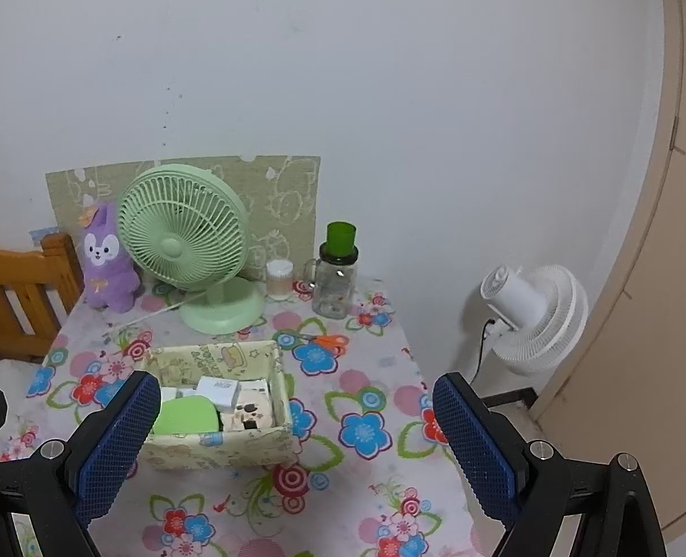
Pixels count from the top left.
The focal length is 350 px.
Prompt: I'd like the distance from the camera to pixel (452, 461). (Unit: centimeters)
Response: About 45.1 cm.

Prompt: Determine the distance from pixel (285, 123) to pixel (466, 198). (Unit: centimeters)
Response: About 43.9 cm.

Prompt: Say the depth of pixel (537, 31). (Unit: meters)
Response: About 0.547 m.

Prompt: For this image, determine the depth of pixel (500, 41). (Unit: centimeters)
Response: About 55.8 cm.

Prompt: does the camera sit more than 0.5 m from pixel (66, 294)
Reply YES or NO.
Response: YES.

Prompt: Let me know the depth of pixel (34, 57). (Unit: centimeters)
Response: About 36.9 cm.

